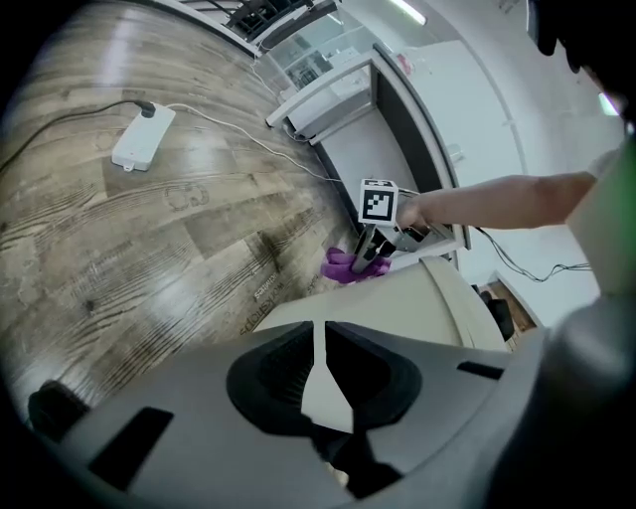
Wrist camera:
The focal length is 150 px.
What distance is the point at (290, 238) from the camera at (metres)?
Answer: Approximately 0.553 metres.
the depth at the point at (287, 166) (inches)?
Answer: Somewhere near 28.9 inches.
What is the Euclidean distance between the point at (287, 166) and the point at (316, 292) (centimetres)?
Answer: It comes to 64.7 centimetres.
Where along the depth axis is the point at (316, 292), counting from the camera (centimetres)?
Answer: 57.0 centimetres from the camera.
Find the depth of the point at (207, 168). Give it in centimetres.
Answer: About 32.7 centimetres.
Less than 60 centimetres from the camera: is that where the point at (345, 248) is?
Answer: no
